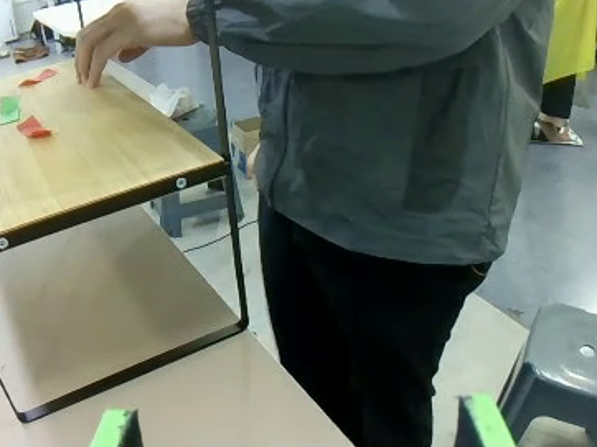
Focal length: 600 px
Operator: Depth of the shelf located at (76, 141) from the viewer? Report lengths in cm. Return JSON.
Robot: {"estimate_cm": 47.0}
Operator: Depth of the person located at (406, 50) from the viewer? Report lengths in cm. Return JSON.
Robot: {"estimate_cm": 43.5}
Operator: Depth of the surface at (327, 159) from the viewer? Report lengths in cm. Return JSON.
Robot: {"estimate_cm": 62.1}
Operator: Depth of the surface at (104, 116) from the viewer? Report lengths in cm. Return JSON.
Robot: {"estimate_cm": 51.6}
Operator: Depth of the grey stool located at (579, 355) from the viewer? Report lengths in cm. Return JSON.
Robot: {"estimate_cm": 106.0}
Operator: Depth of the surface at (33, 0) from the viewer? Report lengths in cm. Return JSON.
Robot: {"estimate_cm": 538.2}
